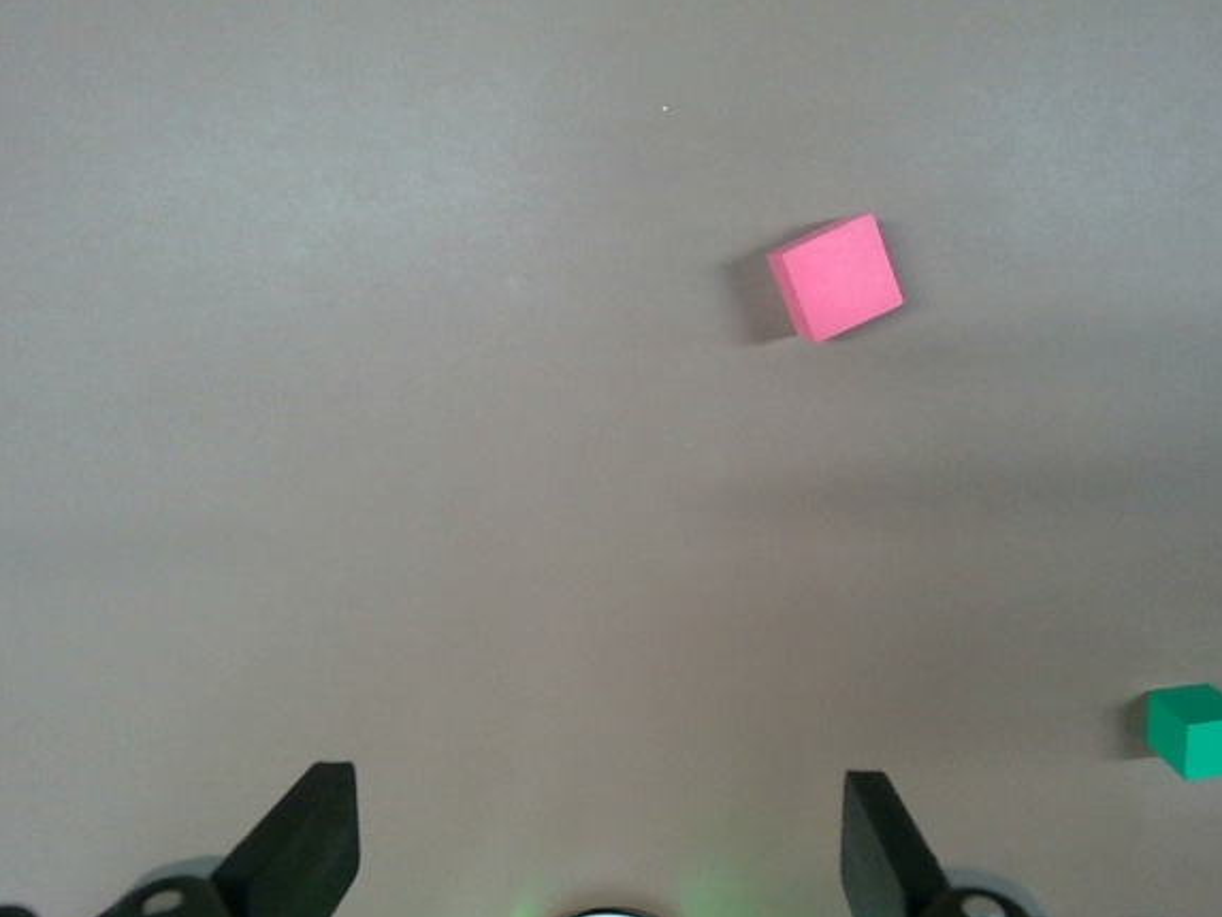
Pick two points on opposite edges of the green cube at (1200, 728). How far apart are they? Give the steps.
True span ≈ 7.2 cm
Opposite edges: (1200, 685), (1200, 779)
Apparent span = 779 − 685 = 94 px
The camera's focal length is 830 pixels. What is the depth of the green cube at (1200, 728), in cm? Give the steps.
Depth = focal length × true span / apparent span = 830 × 7.2 / 94 = 63.6 cm
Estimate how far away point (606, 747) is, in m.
0.663
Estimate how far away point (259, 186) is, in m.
0.538
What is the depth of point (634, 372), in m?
0.577
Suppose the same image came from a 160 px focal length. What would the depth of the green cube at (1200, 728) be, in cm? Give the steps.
Depth = focal length × true span / apparent span = 160 × 7.2 / 94 = 12.3 cm
